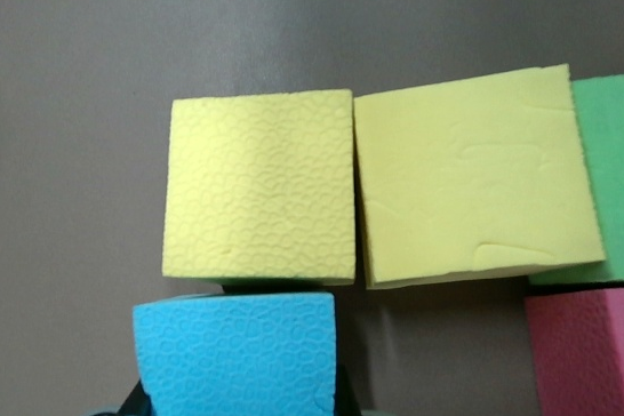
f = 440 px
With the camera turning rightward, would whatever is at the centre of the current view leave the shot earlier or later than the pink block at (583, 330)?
Earlier.
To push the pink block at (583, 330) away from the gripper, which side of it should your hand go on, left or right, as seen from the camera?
Left.
